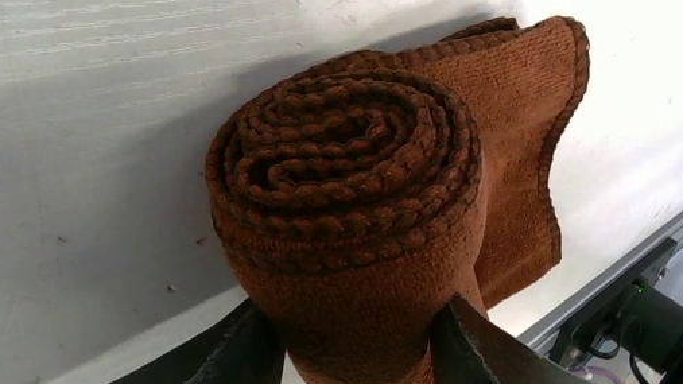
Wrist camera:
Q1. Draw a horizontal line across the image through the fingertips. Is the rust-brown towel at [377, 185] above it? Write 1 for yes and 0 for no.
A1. 1

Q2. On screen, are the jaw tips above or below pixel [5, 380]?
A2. above

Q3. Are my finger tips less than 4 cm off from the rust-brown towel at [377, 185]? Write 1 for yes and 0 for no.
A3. 0

